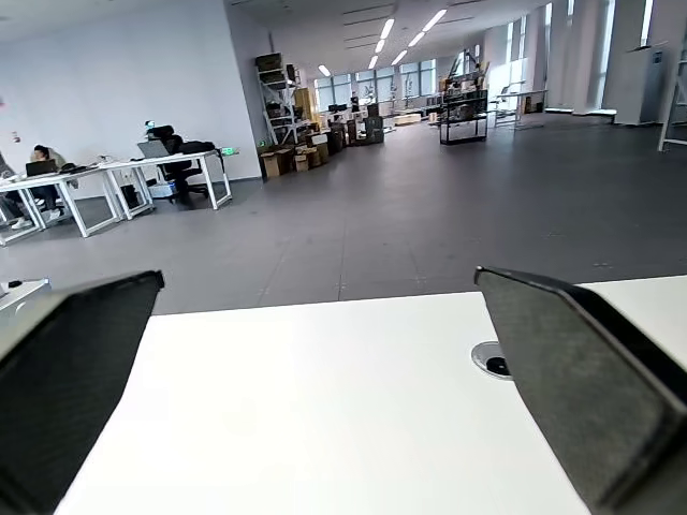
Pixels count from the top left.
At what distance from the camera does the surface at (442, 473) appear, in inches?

approximately 10.6 in

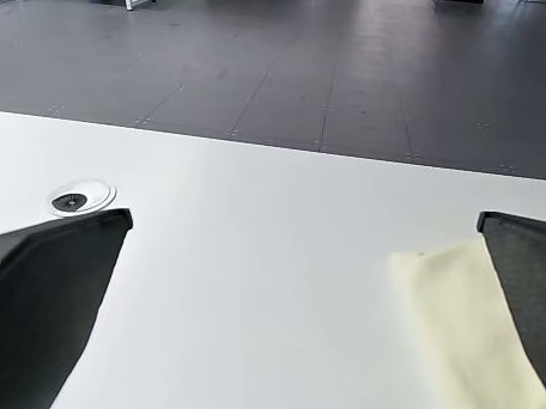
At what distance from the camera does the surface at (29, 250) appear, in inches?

approximately 2.6 in

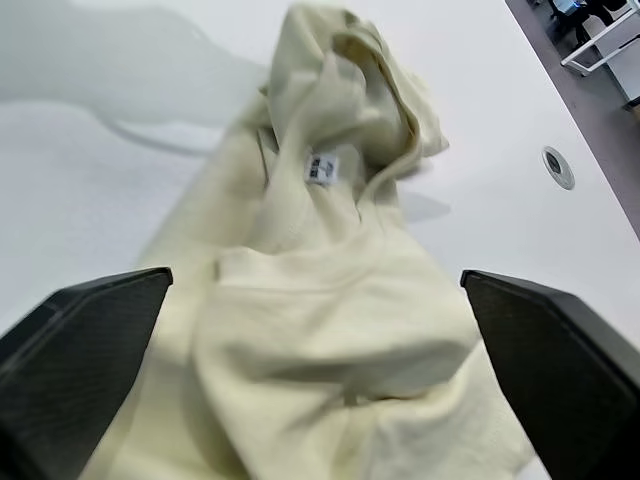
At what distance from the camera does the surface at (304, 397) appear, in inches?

approximately 4.6 in

